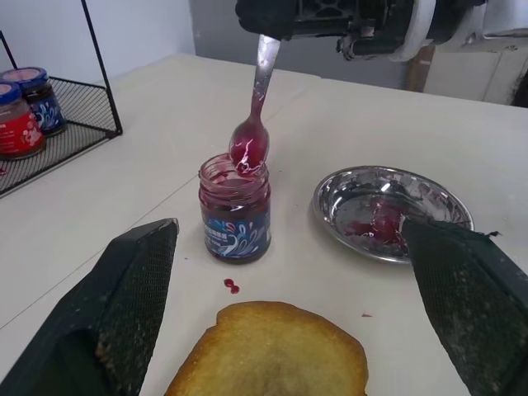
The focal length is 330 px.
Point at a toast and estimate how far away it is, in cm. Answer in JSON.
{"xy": [273, 351], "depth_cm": 19.5}
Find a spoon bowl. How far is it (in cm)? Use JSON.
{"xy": [249, 149], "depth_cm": 24.0}
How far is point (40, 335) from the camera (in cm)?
5.6
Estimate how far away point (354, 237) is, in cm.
29.3
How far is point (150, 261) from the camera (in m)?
0.078
